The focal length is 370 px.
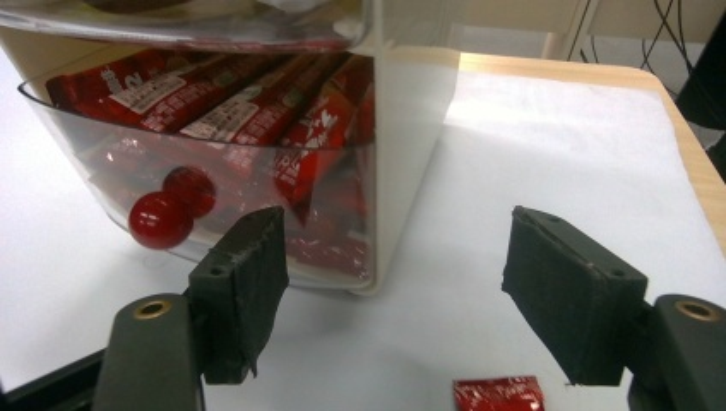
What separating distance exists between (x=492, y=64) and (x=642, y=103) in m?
0.123

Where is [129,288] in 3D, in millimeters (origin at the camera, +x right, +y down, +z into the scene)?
(-101, 36, 160)

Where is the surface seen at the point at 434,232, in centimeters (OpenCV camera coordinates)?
(3.5, 1.2, 17.9)

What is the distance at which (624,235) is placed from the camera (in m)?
0.174

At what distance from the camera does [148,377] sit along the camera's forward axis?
0.050 m

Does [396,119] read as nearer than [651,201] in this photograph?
Yes

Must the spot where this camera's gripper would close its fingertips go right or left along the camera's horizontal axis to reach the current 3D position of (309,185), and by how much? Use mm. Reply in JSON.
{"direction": "left", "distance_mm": 24}

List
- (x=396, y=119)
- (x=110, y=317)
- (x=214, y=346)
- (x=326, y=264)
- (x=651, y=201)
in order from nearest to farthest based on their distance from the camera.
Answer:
1. (x=214, y=346)
2. (x=396, y=119)
3. (x=326, y=264)
4. (x=110, y=317)
5. (x=651, y=201)

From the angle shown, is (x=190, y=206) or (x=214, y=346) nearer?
(x=214, y=346)

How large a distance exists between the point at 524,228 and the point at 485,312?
69 millimetres

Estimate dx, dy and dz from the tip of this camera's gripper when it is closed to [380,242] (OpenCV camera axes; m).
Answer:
(-0.003, 0.003, 0.007)

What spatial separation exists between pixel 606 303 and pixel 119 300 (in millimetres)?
173

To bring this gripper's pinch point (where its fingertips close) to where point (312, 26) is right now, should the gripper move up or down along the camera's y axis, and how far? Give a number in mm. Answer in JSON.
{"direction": "up", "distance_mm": 47}

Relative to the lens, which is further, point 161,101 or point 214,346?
point 161,101

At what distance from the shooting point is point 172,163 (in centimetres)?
11.9

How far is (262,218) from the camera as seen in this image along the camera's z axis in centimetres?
8.7

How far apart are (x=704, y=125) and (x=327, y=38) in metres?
1.481

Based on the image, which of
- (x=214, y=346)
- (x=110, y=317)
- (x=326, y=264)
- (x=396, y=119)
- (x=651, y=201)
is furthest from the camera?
(x=651, y=201)

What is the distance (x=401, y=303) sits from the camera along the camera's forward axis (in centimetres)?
15.1

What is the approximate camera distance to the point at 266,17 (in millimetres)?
82

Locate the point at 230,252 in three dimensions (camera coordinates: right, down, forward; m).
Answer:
(-0.026, 0.009, 0.072)

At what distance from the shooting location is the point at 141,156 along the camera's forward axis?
123mm

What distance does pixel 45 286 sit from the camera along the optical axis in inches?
6.39

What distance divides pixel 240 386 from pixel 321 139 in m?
0.090

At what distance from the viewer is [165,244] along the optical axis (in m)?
0.108

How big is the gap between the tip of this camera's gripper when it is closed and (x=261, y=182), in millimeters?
43
